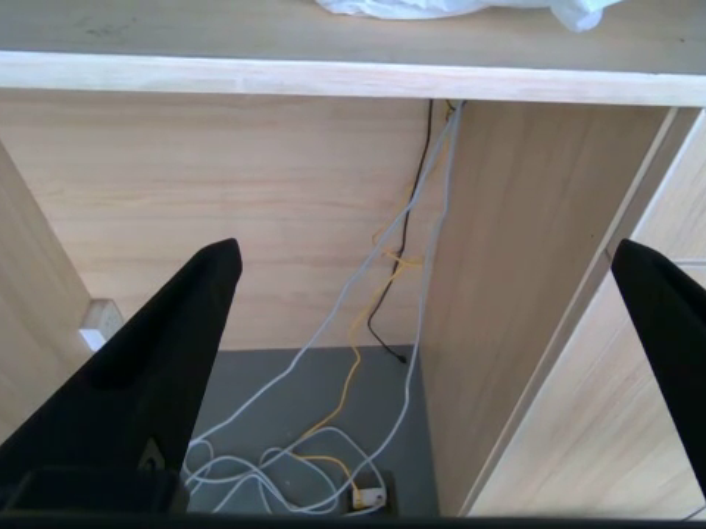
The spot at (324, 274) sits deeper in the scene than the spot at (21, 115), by 25.0 cm.
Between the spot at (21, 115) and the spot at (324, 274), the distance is 56.0 cm.
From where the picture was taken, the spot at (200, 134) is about 80.1 cm away.
